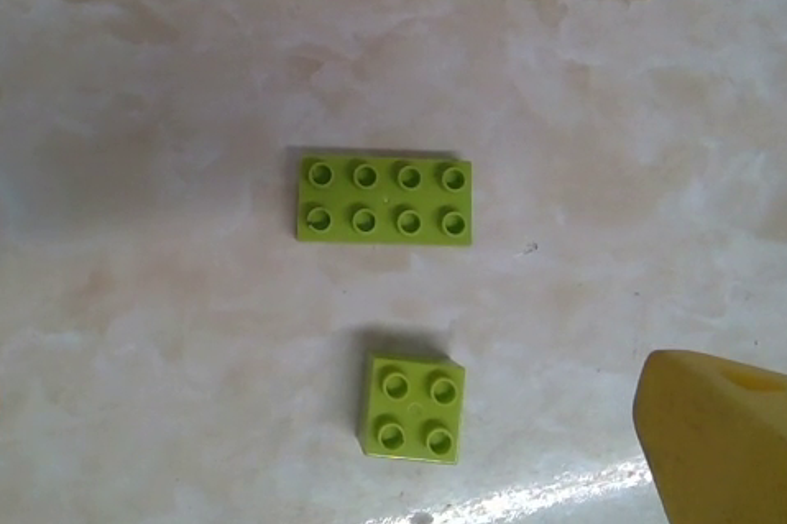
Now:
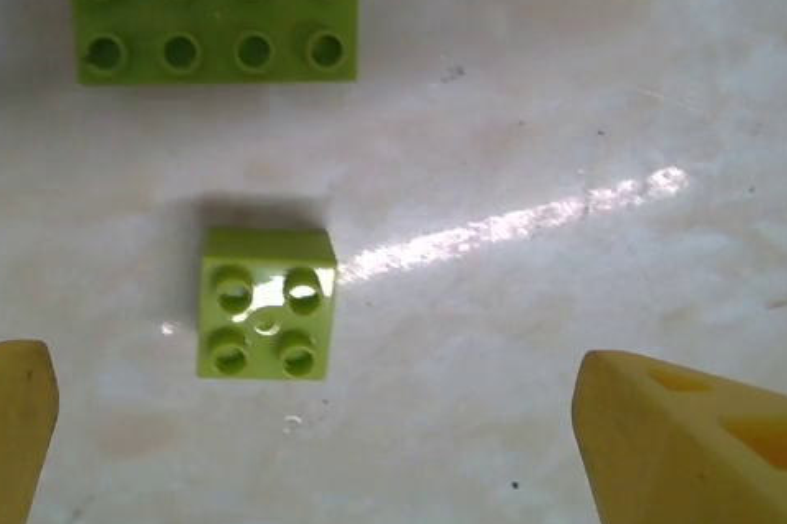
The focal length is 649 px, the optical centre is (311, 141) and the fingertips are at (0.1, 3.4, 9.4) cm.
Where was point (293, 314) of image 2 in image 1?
[437, 403]
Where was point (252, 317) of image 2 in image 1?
[407, 406]
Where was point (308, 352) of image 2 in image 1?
[447, 435]
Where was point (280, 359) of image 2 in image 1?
[427, 440]
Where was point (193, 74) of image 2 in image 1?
[372, 235]
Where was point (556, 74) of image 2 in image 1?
[600, 251]
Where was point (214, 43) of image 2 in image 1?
[385, 216]
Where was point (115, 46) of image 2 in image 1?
[327, 215]
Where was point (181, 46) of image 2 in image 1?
[366, 218]
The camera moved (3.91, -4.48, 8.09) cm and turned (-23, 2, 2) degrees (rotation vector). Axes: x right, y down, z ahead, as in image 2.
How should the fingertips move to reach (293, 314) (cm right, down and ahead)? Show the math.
In image 1: (437, 403)
Lens distortion: small
Corrected for the turn = (437, 403) rotated by (23, -2, -2) degrees = (409, 125)
Parallax in y = 125 - 314 = -189 px
Pixels from centre = 125 - 141 = -16 px
Depth = (focal length * move down - pixels from centre * move ahead) / parallax = (649 * (-4.48) - (-16) * 8.09) / (-189) = (-2907.52 - (-129.44)) / (-189) = -2778.08 / (-189) = 14.7 cm
Right of the camera = (x - centre x) * depth / focal length = (293 - 311) * 14.7 / 649 = -0.4 cm
Down from the camera = (y - centre y) * depth / focal length = (314 - 141) * 14.7 / 649 = 3.9 cm
Offset = (right, down, depth) - fingertips = (-0.4, 3.9, 14.7) - (0.1, 3.4, 9.4) = (-0.5, 0.5, 5.3) cm
Is that point where the fingertips would close? no
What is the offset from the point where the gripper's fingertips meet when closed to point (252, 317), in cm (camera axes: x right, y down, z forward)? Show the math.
In image 1: (407, 406)
Lens distortion: small
Corrected for the turn = (407, 406) rotated by (23, -2, -2) degrees = (382, 129)
Parallax in y = 129 - 317 = -188 px
Pixels from centre = 129 - 141 = -12 px
Depth = (focal length * move down - pixels from centre * move ahead) / parallax = (649 * (-4.48) - (-12) * 8.09) / (-188) = (-2907.52 - (-97.08)) / (-188) = -2810.44 / (-188) = 14.9 cm
Right of the camera = (x - centre x) * depth / focal length = (252 - 311) * 14.9 / 649 = -1.4 cm
Down from the camera = (y - centre y) * depth / focal length = (317 - 141) * 14.9 / 649 = 4.0 cm
Offset = (right, down, depth) - fingertips = (-1.4, 4.0, 14.9) - (0.1, 3.4, 9.4) = (-1.5, 0.6, 5.5) cm
Is that point where the fingertips would close? no
